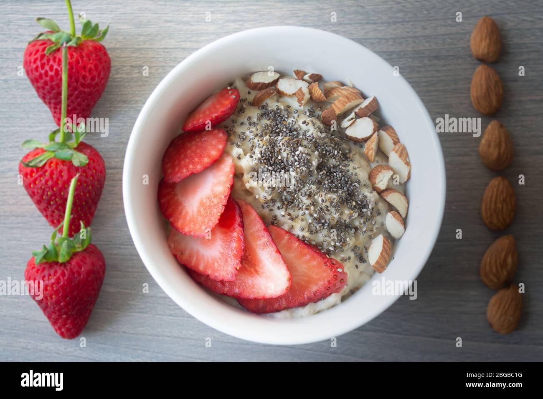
Operator: The almond slice on oatmeal at <400, 162>: how wide? (Unit: cm)
Robot: 0.9
Operator: The whole almond at <499, 263> — real length? (Unit: cm)
Robot: 2.7
Operator: Quick check: the whole strawberry at <67, 277> wider than 2 centimeters? (yes/no)
Robot: Yes
